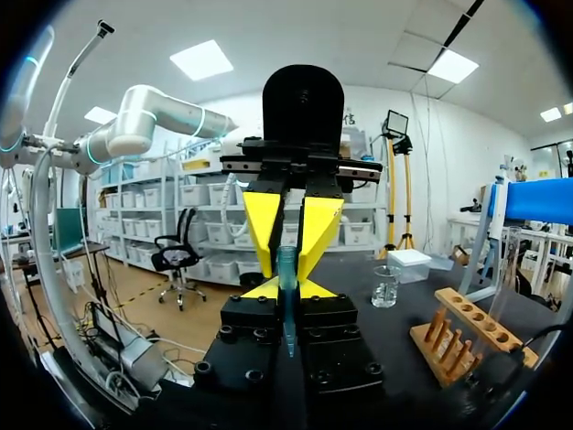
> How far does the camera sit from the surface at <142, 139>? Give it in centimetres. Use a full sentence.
The surface at <142, 139> lies at roughly 34 centimeters from the camera.
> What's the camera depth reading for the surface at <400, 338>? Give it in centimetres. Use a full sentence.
The distance from the camera to the surface at <400, 338> is 24 centimeters.
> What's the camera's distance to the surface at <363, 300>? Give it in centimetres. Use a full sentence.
The depth at the surface at <363, 300> is 40 centimeters.
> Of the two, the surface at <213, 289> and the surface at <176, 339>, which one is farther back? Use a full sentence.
Between the surface at <213, 289> and the surface at <176, 339>, the one lying at greater depth is the surface at <213, 289>.
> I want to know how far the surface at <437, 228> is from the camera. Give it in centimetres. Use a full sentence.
The depth at the surface at <437, 228> is 208 centimeters.
